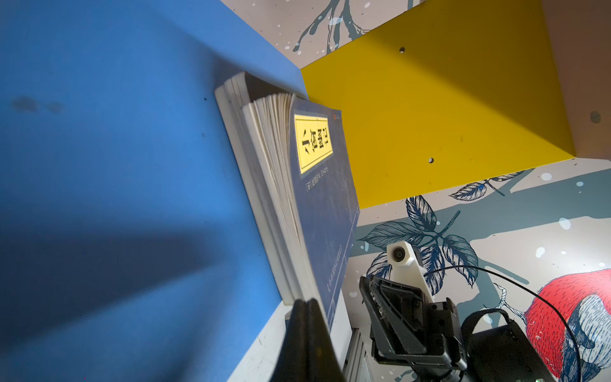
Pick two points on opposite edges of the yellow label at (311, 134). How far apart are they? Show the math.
Real size ≈ 3.2 cm
Edges: (309, 116), (316, 163)
Size in the image = √((316 - 309)² + (163 - 116)²) = 48 px
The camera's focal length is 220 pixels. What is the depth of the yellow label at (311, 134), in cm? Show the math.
Distance = focal length × real size / size in the image = 220 × 3.2 / 48 = 14.7 cm
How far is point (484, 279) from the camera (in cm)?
55.0
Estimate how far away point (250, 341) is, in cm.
10.8
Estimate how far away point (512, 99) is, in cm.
22.8
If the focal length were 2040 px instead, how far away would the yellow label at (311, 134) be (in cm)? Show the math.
Distance = focal length × real size / size in the image = 2040 × 3.2 / 48 = 136.0 cm
